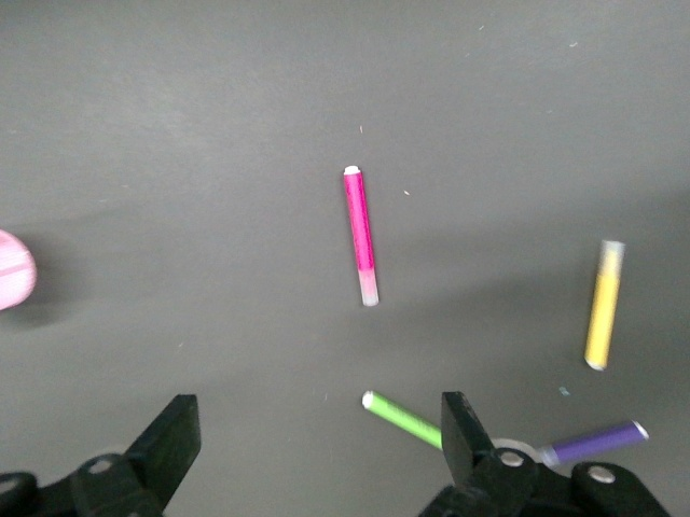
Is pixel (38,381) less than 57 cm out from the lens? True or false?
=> True
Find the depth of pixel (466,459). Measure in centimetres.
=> 11.9
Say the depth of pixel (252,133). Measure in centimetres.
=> 38.4
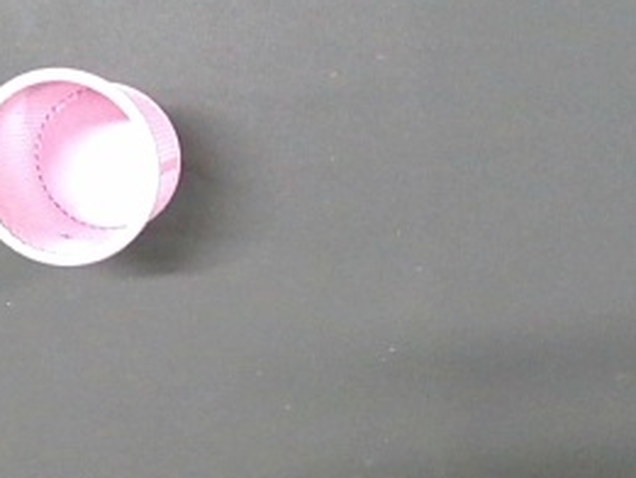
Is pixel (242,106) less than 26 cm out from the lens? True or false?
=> False
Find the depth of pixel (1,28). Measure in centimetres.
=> 53.1
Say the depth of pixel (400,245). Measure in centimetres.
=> 54.7
